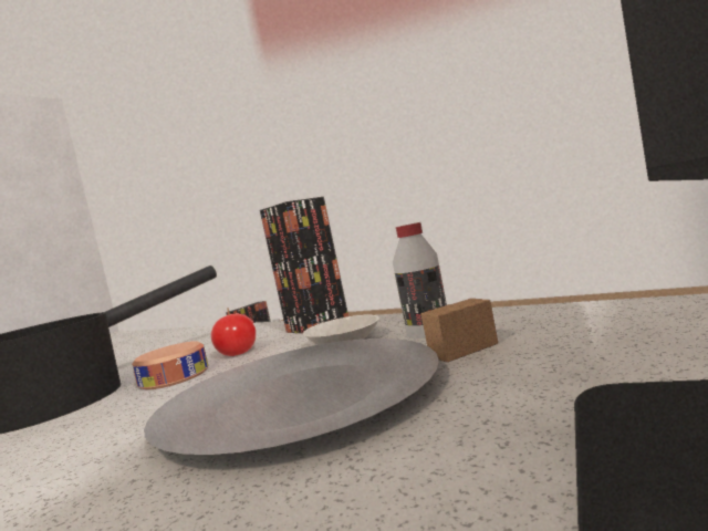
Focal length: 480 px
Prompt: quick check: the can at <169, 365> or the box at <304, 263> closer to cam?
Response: the can

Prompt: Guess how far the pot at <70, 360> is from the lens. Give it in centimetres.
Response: around 53.6 centimetres

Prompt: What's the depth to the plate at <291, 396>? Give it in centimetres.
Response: around 42.2 centimetres

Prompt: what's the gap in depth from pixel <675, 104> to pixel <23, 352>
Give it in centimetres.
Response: around 22.3 centimetres

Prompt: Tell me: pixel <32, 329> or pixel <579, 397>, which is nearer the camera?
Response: pixel <579, 397>

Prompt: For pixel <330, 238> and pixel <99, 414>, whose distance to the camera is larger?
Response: pixel <330, 238>

